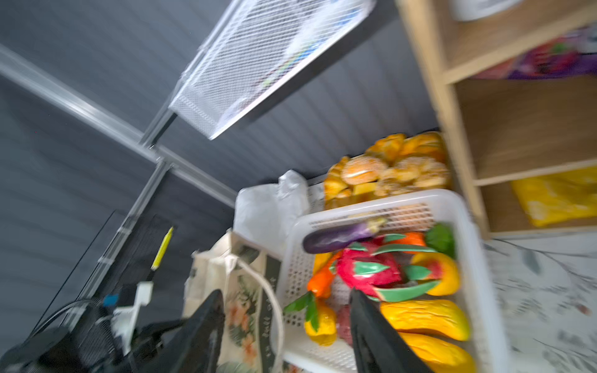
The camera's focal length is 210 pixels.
Input: Out of point 528,188 and point 348,302, which one is the farther away?
Output: Point 348,302.
Input: what is distance of point 399,217 to the camera
Output: 39.1 centimeters.
Input: Point 482,62 is how far from the camera?
Output: 14.5 centimeters.
Input: distance from camera to point 437,140?
Output: 44.2 centimeters.
Input: Depth to point 525,77, please.
Output: 24.8 centimeters.
Input: point 523,163 further than 10 centimeters from cam
Output: Yep.
Input: In the actual world, point 525,77 is how far from point 528,188?
Output: 15.3 centimeters.
Input: How far is point 399,217 to point 523,163?
Output: 19.4 centimeters.
